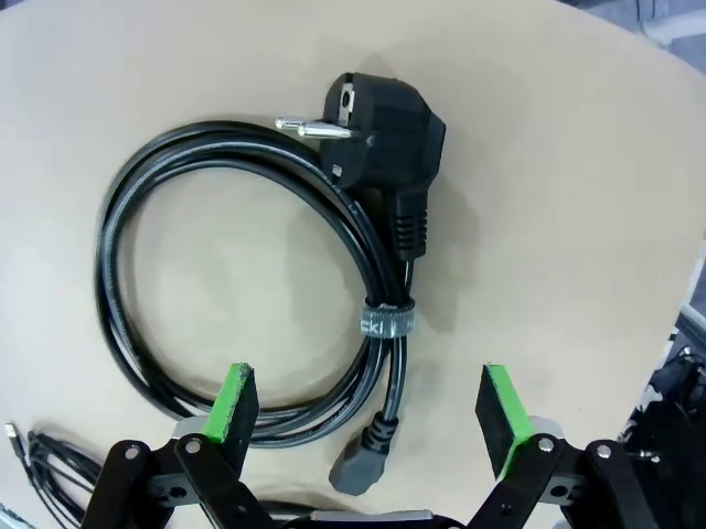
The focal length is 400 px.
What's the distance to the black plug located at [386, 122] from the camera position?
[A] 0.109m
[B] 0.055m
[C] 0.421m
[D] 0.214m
A
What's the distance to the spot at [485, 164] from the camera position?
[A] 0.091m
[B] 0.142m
B
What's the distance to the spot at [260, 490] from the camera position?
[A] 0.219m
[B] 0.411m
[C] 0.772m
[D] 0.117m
A
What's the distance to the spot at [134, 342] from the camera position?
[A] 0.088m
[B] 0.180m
B
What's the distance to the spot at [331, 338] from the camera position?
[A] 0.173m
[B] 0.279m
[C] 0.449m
A
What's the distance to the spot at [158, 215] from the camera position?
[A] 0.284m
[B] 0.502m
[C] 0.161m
C
